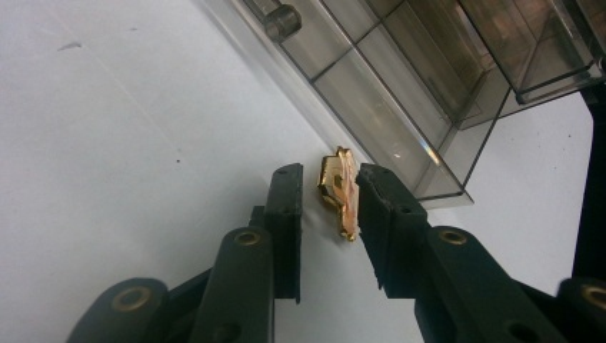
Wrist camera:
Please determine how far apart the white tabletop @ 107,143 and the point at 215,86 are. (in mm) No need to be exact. 41
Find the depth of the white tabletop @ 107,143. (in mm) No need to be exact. 91
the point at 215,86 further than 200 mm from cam No.
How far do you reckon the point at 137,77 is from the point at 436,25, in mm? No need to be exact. 180
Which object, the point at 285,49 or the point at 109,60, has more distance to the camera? point at 285,49
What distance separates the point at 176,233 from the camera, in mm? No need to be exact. 95
